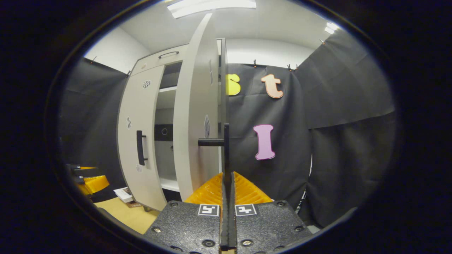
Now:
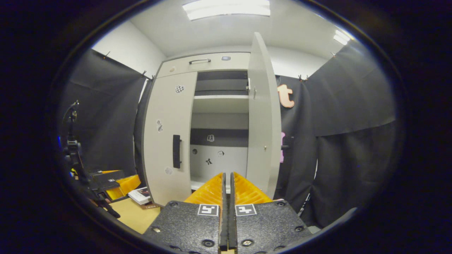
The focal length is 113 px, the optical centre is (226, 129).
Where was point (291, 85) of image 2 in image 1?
[279, 75]
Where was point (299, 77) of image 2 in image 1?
[288, 66]
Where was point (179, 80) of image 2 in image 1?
[147, 76]
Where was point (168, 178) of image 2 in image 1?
[140, 176]
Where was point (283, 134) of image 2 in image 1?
[271, 127]
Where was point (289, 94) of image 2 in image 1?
[277, 84]
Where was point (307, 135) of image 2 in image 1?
[299, 128]
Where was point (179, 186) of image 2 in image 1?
[150, 184]
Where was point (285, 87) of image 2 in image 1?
[272, 77]
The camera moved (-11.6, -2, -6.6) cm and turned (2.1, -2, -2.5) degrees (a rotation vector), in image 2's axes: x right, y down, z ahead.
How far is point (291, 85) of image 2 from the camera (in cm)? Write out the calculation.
Match in image 1: (279, 75)
Lens distortion: too large to triangulate
Estimated depth: about 100.9 cm
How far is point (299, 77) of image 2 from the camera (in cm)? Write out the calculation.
Match in image 1: (288, 66)
Lens distortion: too large to triangulate
Estimated depth: about 99.9 cm
